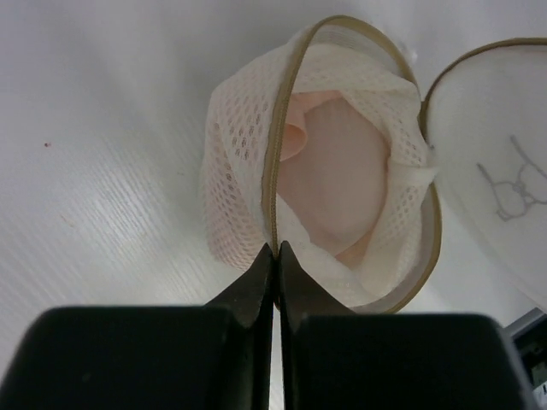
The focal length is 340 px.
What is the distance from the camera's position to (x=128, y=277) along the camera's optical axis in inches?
8.86

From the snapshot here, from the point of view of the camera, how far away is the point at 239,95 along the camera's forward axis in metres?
0.142

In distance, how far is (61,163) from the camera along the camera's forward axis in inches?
7.72

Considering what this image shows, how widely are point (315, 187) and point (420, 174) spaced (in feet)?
0.197

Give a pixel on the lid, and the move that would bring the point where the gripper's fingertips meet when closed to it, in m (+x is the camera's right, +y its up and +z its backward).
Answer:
[500,120], offset (0.110, 0.061, -0.012)

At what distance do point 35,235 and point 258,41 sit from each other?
0.182 meters

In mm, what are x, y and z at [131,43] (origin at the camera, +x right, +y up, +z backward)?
(-84, 93, -189)

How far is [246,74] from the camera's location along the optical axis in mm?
145

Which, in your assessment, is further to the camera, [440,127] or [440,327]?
[440,127]

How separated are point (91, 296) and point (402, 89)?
0.233m

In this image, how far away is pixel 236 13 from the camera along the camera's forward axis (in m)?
0.199

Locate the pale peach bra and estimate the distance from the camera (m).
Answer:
(333, 171), 0.199 m

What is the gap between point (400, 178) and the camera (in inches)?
7.74

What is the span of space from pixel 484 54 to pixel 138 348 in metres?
0.188

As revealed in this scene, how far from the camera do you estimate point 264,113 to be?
13.4cm

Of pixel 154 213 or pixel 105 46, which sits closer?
pixel 105 46

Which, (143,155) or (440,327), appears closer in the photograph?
(440,327)

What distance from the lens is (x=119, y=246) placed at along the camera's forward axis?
0.218 m

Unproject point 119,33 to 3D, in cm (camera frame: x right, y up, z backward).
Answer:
(-8.9, 9.7, -18.6)
